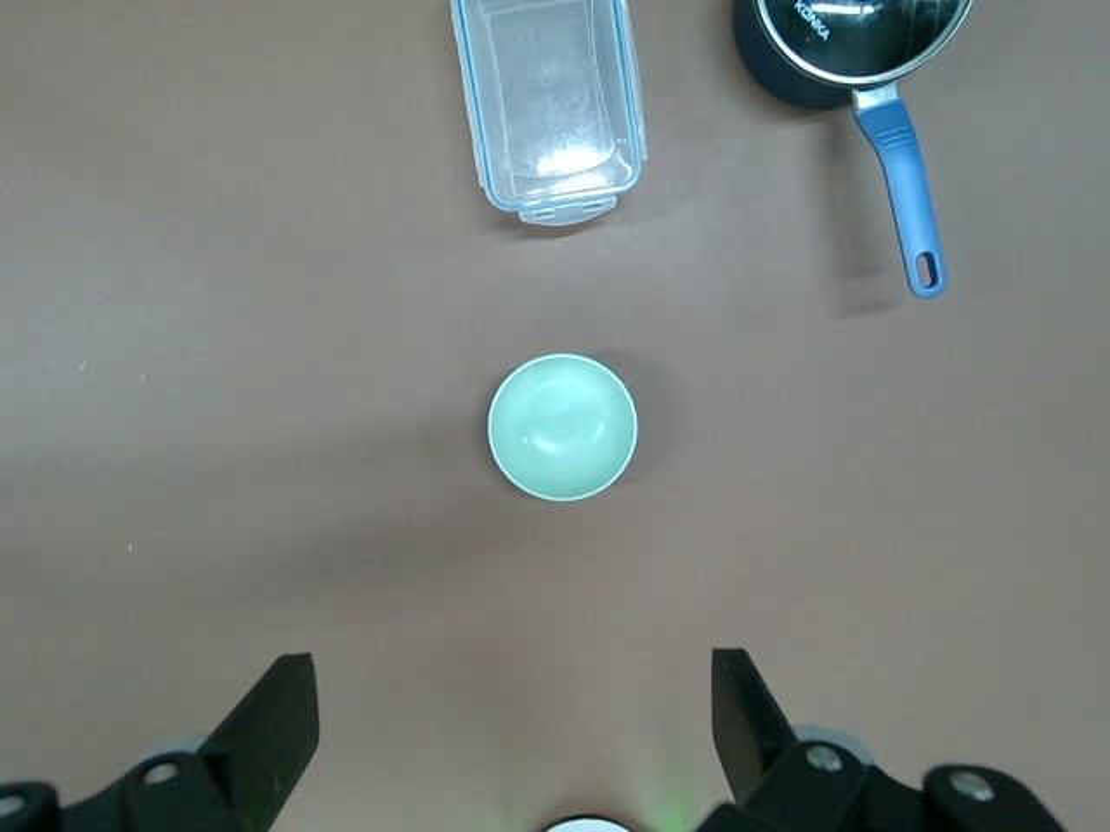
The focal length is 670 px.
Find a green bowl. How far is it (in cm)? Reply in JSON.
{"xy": [564, 427], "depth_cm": 64.1}
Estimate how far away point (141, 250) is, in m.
0.630
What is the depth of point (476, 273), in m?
0.628
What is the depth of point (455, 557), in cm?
67.2
